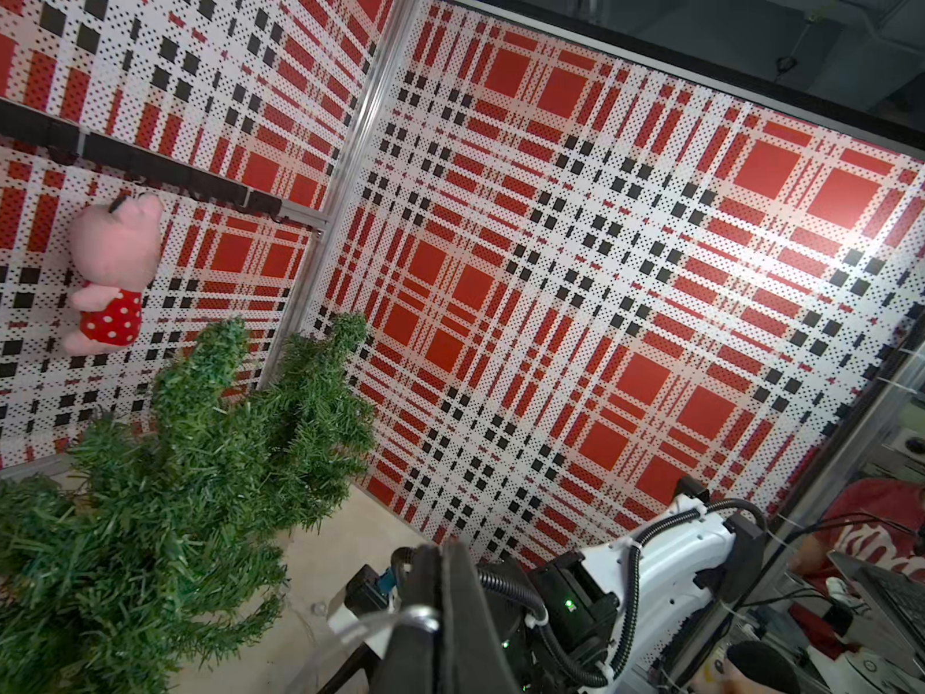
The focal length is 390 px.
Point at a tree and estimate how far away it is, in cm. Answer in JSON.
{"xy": [126, 565], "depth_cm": 27.6}
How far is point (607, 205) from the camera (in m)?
0.71
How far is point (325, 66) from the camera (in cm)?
70.4
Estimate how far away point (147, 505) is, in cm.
29.1
